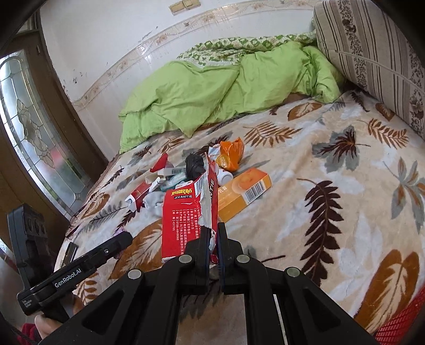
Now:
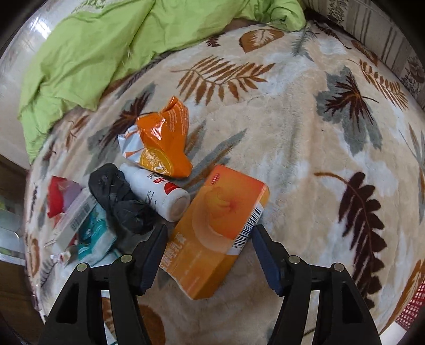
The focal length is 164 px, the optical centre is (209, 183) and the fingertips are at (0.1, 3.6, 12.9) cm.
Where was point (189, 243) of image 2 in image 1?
[227, 190]
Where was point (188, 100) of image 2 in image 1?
[247, 144]
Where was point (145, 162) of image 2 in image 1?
[218, 161]
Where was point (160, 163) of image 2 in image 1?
[224, 162]
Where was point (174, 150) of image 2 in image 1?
[232, 158]
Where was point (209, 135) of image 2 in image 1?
[252, 159]
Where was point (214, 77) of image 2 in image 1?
[264, 134]
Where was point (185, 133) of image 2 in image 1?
[240, 155]
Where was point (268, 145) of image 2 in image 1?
[278, 166]
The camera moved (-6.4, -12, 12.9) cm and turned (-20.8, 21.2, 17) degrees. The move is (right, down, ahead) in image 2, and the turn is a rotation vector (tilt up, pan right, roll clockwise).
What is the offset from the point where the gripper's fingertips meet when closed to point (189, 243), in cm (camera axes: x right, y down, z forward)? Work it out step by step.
Match in image 1: (227, 190)
Lens distortion: small
With the camera's turn undone = (227, 190) rotated by (20.8, -21.2, -17) degrees = (157, 132)
Parallax in y = 132 − 243 = -111 px
Pixels from centre = 132 − 183 = -51 px
Depth = (focal length × move down − pixels from centre × move ahead) / parallax = (164 × (-12) − (-51) × 12.9) / (-111) = (-1968 − (-657.9)) / (-111) = -1310.1 / (-111) = 11.8 cm
Right of the camera ≈ -1.5 cm
Down from the camera ≈ 4.6 cm
From the fingertips = (right, down, depth) − fingertips = (-1.5, 4.6, 11.8) − (0.1, 3.6, 12.9) = (-1.6, 1.0, -1.1) cm
Between the fingers? yes
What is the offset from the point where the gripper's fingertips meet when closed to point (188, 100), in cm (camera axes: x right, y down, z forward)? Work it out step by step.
Match in image 1: (247, 144)
Lens distortion: too large to triangulate
Estimated depth ≈ 19.9 cm
Right of the camera ≈ -2.8 cm
Down from the camera ≈ -11.2 cm
From the fingertips = (right, down, depth) − fingertips = (-2.8, -11.2, 19.9) − (0.1, 3.6, 12.9) = (-2.9, -14.8, 7.0) cm
Between the fingers? no
